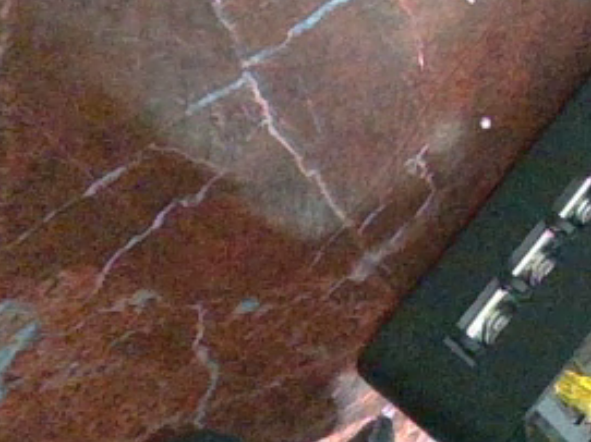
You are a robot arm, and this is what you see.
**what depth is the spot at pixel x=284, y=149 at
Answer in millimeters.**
119 millimeters

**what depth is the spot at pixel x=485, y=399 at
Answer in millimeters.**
125 millimeters

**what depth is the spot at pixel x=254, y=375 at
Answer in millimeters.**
133 millimeters

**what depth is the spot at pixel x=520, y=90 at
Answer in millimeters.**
141 millimeters

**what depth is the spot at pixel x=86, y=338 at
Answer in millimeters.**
113 millimeters

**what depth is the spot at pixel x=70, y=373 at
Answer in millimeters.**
114 millimeters

